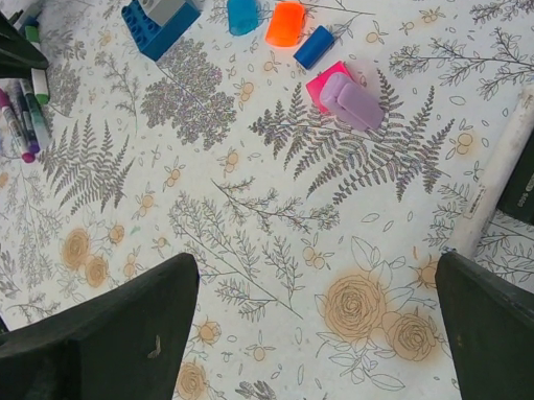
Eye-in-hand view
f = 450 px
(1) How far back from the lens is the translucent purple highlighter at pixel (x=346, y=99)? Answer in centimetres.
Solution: 28
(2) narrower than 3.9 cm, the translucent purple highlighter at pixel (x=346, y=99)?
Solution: yes
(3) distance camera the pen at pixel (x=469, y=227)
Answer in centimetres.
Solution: 25
